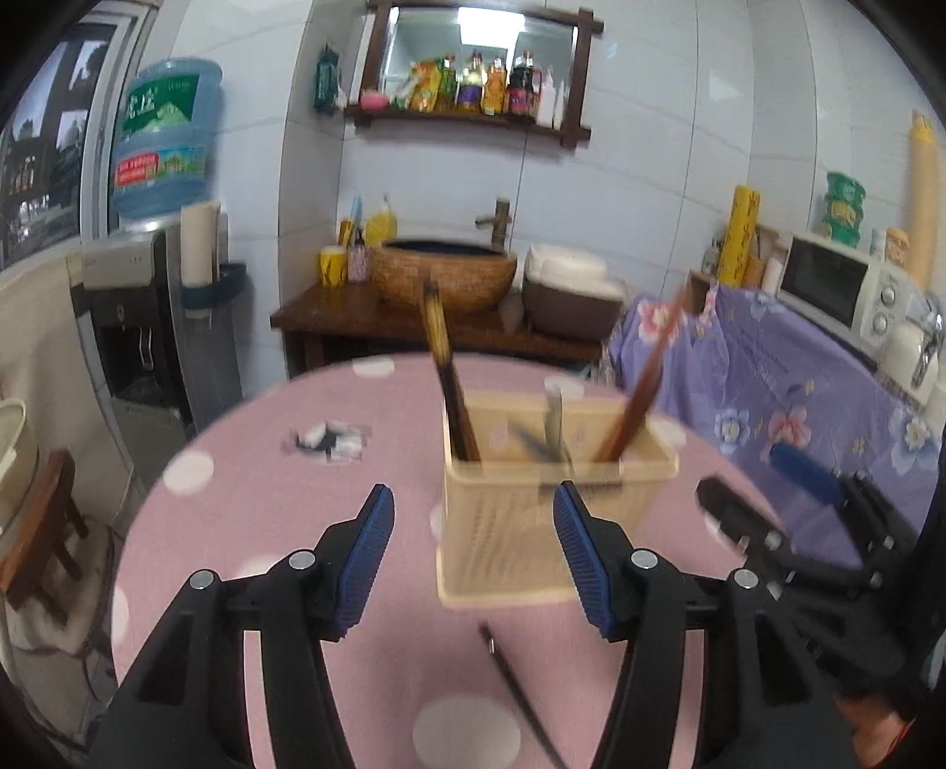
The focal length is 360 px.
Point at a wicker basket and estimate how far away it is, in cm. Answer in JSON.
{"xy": [474, 284], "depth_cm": 78.2}
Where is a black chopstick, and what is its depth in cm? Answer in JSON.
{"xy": [504, 668], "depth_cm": 21.0}
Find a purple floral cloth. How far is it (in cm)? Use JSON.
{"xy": [754, 377], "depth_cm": 78.4}
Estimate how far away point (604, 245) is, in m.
1.110
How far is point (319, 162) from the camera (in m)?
0.806
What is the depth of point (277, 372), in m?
0.896
